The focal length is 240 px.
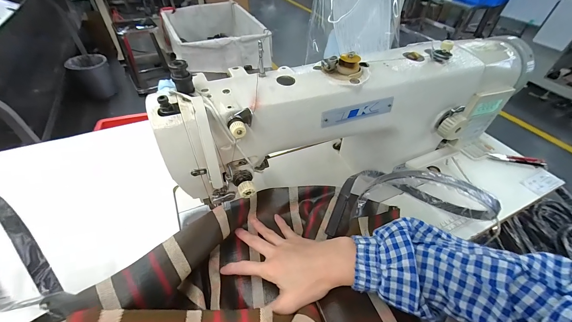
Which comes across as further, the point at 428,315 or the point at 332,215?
the point at 332,215

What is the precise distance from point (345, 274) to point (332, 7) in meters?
0.646

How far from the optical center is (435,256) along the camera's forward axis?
0.237m

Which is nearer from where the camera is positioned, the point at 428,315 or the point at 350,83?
the point at 428,315

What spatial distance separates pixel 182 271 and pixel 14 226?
168mm

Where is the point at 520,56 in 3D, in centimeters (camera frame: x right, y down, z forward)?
(40.1, -17.8, 41.6)

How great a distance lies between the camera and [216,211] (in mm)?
336

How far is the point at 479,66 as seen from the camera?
35.2 cm

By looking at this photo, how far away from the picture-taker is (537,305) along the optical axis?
0.651 feet

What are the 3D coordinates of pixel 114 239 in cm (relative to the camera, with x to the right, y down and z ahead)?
(-27.5, 12.6, 39.1)

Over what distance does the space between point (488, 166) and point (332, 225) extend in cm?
40.1

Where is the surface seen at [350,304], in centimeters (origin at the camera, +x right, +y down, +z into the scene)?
(7.3, 16.2, 27.5)

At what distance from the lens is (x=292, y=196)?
0.397 metres

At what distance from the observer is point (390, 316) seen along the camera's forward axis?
10.20 inches

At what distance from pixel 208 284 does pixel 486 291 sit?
299 mm

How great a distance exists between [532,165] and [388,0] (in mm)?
502

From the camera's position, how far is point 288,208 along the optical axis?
401 millimetres

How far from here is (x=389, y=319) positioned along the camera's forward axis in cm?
25.7

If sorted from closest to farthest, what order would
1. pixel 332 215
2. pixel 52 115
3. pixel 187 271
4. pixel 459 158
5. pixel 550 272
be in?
pixel 550 272
pixel 187 271
pixel 332 215
pixel 459 158
pixel 52 115

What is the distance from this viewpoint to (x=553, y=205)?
24.69 inches

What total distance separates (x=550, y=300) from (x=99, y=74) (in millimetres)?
2787

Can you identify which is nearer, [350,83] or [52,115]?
[350,83]

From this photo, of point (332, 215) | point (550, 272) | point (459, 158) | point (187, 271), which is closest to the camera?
point (550, 272)
